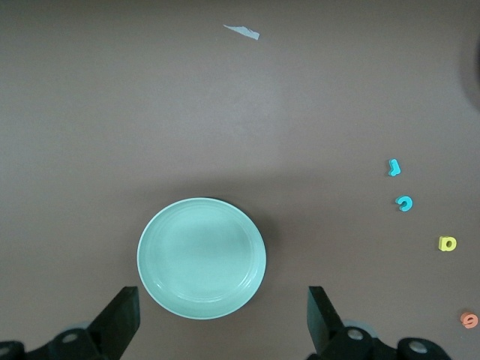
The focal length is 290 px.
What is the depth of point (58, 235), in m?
0.46
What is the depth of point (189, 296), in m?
0.47
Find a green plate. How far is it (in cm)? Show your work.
Location: (202, 256)
Endpoints: (137, 258), (265, 258)
Span in the image = 265 − 137 = 128 px
Actual span ≈ 19.8 cm
Depth = focal length × actual span / span in the image = 290 × 19.8 / 128 = 44.9 cm
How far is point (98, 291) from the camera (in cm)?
47.8
